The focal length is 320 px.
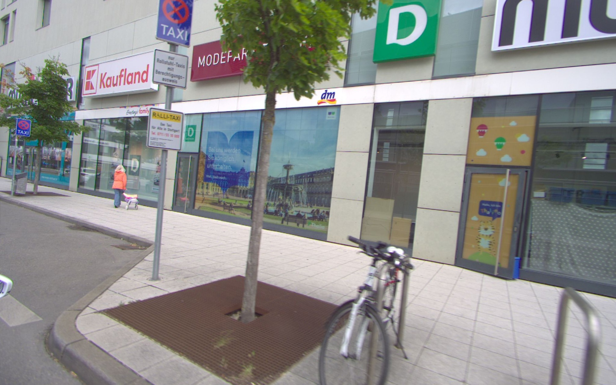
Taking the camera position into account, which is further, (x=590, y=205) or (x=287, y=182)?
(x=287, y=182)

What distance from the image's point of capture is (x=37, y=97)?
42.5 feet

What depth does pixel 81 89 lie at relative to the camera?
16.9 m

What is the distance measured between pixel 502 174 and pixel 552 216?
1.44 meters

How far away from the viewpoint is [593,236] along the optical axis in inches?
248

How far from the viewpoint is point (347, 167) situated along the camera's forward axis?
8.49 m

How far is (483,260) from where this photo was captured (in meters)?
6.66

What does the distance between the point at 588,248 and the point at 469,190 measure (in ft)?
7.98

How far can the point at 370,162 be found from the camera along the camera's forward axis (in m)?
8.32

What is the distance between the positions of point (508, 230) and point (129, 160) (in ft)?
54.9

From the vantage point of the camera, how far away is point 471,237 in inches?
271

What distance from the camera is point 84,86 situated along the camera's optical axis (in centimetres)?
1570

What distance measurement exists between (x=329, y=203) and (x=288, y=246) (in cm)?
186

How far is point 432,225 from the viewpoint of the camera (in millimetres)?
7310

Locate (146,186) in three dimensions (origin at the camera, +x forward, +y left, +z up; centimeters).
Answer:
(1551, 799, 70)

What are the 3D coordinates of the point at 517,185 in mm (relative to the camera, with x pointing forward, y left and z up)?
(6270, -4122, 301)

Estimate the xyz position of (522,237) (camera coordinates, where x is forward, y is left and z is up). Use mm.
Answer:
(6432, -4330, -704)

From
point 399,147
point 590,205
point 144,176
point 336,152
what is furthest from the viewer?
point 144,176

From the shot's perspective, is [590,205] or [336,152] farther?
[336,152]

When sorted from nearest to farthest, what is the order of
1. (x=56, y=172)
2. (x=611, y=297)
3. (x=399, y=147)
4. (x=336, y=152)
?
1. (x=611, y=297)
2. (x=336, y=152)
3. (x=399, y=147)
4. (x=56, y=172)

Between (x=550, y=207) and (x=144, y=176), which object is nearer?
(x=550, y=207)

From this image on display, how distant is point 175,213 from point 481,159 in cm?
1027

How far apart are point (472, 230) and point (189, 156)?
32.0 feet
